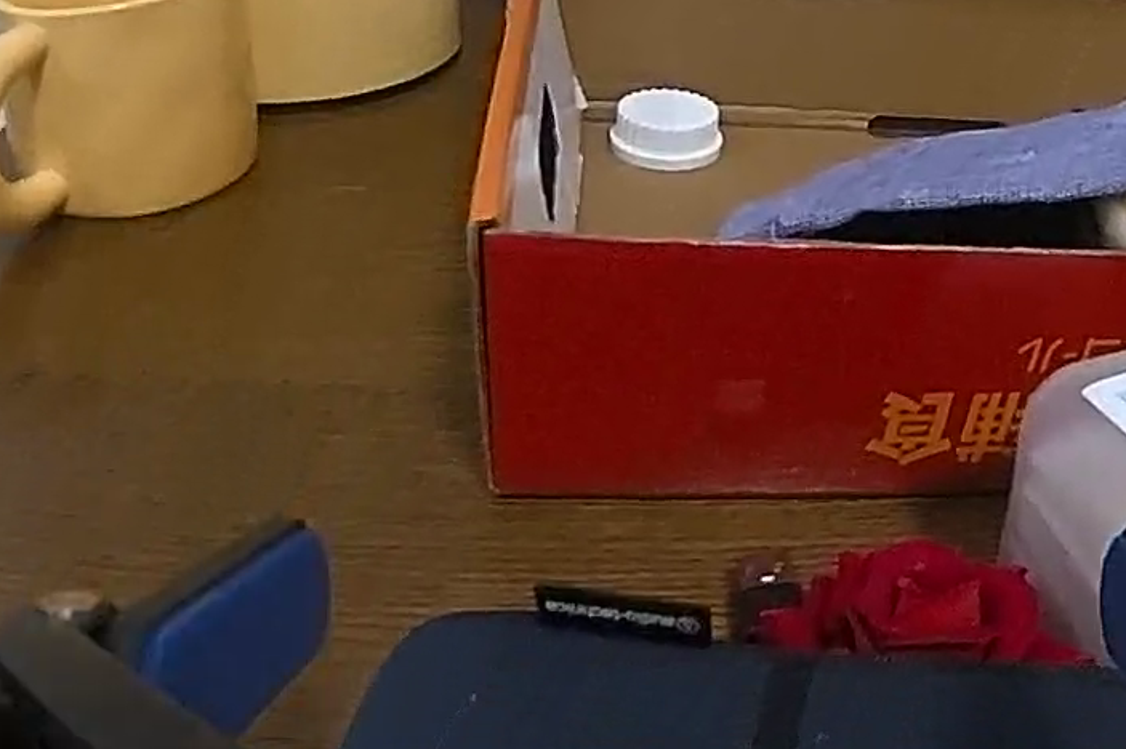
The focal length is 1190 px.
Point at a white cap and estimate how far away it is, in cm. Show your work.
Position in the image: (665, 127)
Edges: (609, 131), (723, 131)
Apparent span = 723 - 609 = 114 px
True span ≈ 4.1 cm
Depth = focal length · true span / apparent span = 1190 · 4.1 / 114 = 42.8 cm
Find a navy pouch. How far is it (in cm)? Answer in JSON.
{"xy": [718, 748], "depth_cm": 16.5}
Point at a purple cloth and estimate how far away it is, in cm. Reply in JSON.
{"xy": [1006, 164], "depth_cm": 33.3}
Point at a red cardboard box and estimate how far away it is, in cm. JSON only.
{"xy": [878, 364], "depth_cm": 25.6}
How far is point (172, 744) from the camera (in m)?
0.07
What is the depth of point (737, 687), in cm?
17.6
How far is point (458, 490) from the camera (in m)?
0.27
